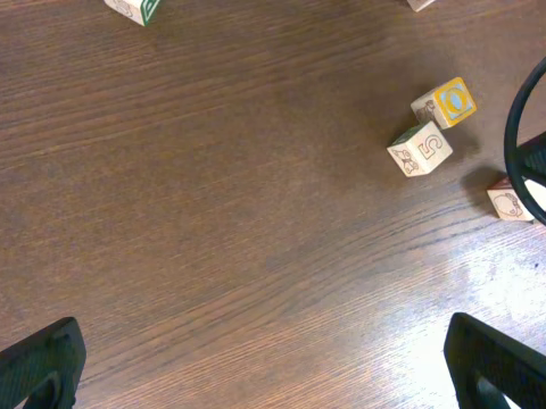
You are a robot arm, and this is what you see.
Would the pale tan block @ <421, 149> be on the left or right hand side of a person looking over the camera's shoulder?
right
Would turning the camera left swing it toward or away from the yellow-faced cube @ <446, 106>?
away from
